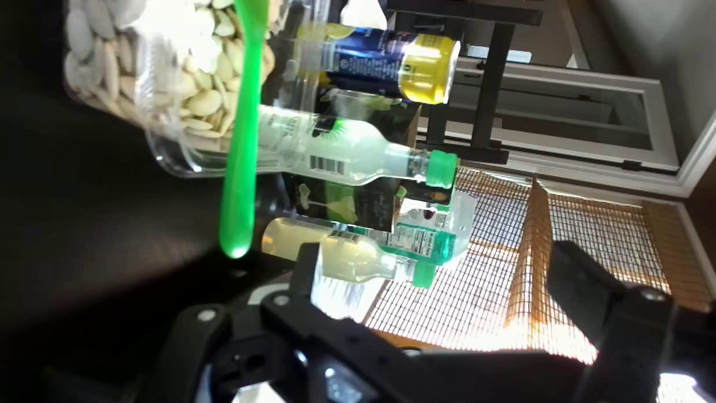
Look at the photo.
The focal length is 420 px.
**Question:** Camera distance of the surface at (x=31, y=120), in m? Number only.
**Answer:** 0.170

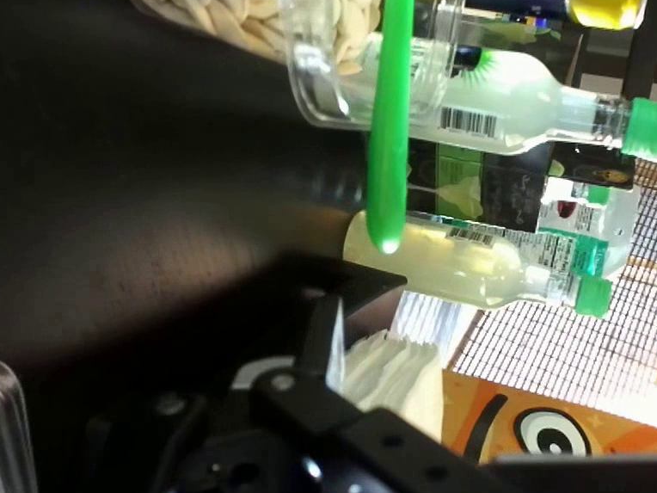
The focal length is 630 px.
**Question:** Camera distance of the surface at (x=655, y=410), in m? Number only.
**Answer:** 1.362

